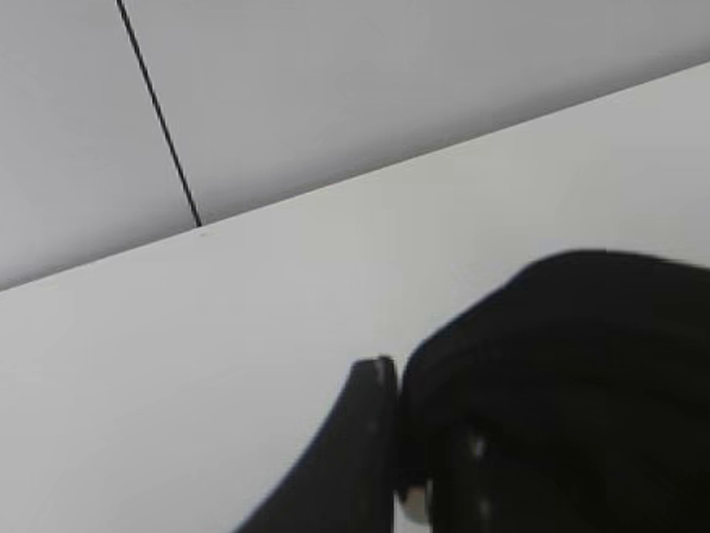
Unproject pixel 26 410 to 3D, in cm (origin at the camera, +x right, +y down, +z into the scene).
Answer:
(-16.0, 7.0, 41.0)

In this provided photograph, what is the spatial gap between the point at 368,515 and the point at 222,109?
435 millimetres

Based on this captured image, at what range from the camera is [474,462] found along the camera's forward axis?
3.51 inches

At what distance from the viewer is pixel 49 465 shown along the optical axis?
15.11 inches

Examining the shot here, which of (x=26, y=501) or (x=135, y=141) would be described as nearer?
(x=26, y=501)

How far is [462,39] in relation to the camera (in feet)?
1.709

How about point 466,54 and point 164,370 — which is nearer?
point 164,370

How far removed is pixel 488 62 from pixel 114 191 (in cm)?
26.2

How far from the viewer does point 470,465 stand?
0.088m

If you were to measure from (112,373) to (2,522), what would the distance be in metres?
0.083

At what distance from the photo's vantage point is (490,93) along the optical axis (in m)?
0.559

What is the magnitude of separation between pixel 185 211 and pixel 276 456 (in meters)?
0.214

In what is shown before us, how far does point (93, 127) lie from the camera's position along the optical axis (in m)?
0.464

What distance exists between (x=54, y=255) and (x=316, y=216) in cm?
16.5

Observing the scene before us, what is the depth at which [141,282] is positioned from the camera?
0.467 m

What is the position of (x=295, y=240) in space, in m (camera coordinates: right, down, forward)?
(-0.035, -0.016, 0.475)

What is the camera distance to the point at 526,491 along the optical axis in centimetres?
8.3

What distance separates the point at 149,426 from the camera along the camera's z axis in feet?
1.280

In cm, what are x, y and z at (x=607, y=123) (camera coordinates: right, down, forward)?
(17.0, -9.6, 52.4)

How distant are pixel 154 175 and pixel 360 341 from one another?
18.2 cm
